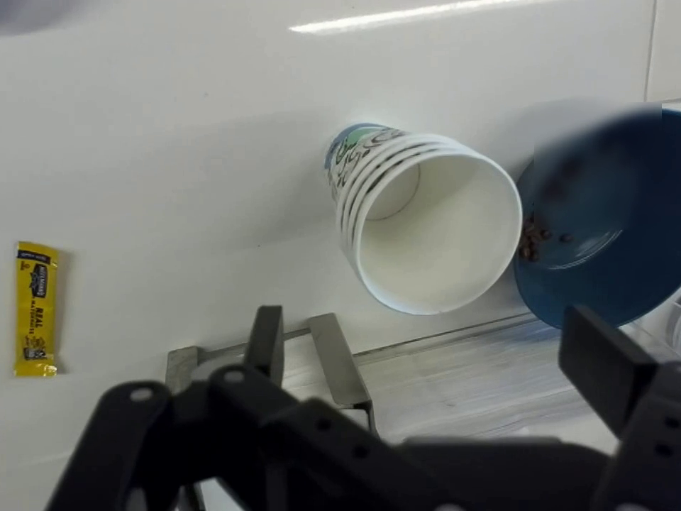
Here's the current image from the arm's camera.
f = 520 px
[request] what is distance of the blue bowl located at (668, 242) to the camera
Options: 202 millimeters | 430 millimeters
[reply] 430 millimeters
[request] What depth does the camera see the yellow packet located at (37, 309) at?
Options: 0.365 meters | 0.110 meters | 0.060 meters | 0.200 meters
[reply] 0.365 meters
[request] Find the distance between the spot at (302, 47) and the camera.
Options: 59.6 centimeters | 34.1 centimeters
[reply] 34.1 centimeters
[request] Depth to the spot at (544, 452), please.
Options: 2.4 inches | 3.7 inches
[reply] 3.7 inches
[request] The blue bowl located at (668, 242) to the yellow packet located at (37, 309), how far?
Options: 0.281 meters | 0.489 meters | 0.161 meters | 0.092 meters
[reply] 0.489 meters
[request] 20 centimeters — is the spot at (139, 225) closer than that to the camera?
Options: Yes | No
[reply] No
